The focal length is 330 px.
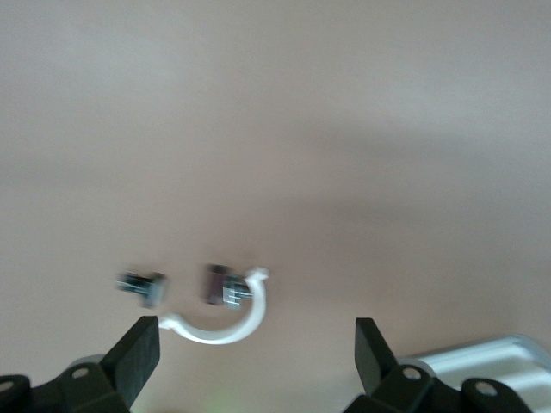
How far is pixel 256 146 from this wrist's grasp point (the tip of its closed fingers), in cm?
36.8

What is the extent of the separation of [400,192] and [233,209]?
0.886 feet

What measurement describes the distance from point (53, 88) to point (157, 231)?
0.241m

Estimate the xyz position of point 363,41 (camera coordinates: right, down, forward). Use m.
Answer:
(0.119, -0.235, 0.462)

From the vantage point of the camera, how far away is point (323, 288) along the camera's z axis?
1.921ft

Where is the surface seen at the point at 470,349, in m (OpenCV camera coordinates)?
(0.375, 0.272, 0.644)

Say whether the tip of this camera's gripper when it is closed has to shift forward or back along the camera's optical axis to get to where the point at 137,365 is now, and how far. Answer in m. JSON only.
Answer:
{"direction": "back", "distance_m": 0.037}

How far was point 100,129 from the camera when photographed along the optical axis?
0.469m

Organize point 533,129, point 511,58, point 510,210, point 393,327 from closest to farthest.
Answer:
point 511,58
point 533,129
point 510,210
point 393,327

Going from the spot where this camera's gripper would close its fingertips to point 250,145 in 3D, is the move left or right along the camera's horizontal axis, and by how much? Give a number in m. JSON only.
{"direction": "left", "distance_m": 0.031}

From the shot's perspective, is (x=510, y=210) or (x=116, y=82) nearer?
(x=116, y=82)

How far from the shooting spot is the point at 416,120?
1.653 ft

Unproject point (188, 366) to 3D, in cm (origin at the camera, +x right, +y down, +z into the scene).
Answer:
(-16.7, 29.1, 61.5)

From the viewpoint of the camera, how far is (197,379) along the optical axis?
2.054ft

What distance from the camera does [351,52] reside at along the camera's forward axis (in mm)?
464

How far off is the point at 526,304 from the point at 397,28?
1.843ft

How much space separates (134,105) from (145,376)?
1.377 feet

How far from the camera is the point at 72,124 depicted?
46.4 centimetres

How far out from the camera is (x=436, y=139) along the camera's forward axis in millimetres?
516

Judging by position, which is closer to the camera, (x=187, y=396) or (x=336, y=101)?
(x=336, y=101)

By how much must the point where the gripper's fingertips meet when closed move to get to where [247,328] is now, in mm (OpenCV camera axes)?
(-43, 142, 411)

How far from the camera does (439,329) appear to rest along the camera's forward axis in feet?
2.094

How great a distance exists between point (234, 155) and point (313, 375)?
1.483ft

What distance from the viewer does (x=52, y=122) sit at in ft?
1.512

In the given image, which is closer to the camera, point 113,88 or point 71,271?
point 113,88

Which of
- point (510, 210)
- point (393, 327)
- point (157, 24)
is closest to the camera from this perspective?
point (157, 24)

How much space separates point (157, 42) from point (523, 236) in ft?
2.196
